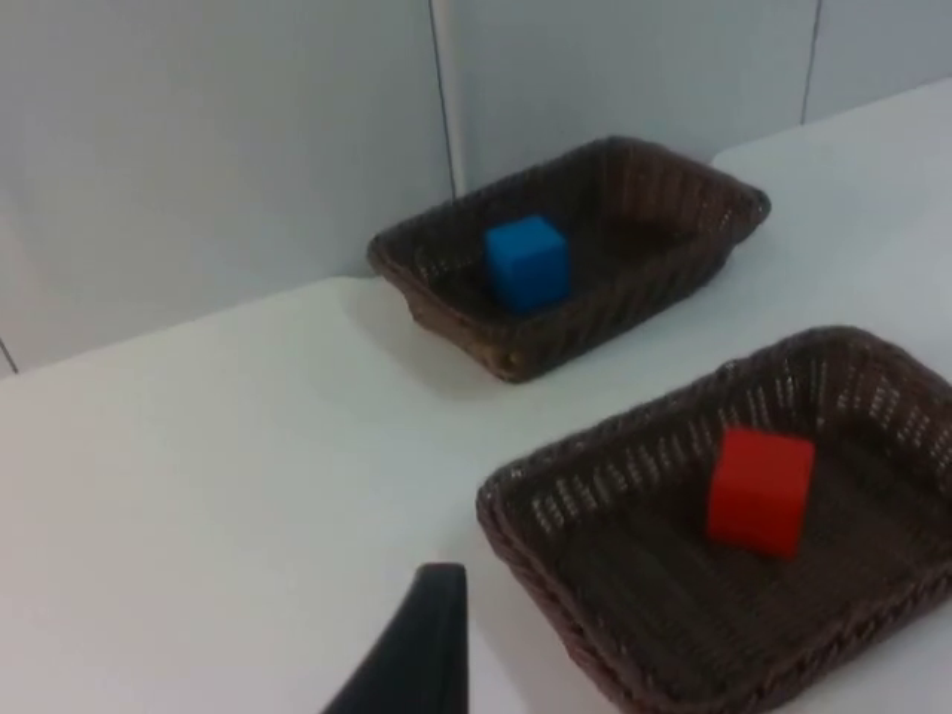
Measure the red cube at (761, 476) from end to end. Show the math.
Real size ≈ 6.6 cm
Edge pixels: (748, 548), (769, 435)
Apparent size = √((769 − 748)² + (548 − 435)²) = 115 px
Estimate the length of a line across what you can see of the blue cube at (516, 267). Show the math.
Real size ≈ 6.5 cm
Edge pixels: (489, 276), (566, 253)
Apparent size = √((566 − 489)² + (276 − 253)²) = 80 px
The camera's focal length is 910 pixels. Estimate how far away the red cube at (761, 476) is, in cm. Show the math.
Depth = focal length × real size ÷ apparent size = 910 × 6.6 ÷ 115 = 52.2 cm
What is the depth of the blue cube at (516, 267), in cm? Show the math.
Depth = focal length × real size ÷ apparent size = 910 × 6.5 ÷ 80 = 73.9 cm
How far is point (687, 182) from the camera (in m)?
0.784
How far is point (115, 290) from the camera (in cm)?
74.5
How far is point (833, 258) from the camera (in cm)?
78.6
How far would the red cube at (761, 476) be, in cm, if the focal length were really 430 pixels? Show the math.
Depth = focal length × real size ÷ apparent size = 430 × 6.6 ÷ 115 = 24.7 cm
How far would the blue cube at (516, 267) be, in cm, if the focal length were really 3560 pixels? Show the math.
Depth = focal length × real size ÷ apparent size = 3560 × 6.5 ÷ 80 = 289.2 cm
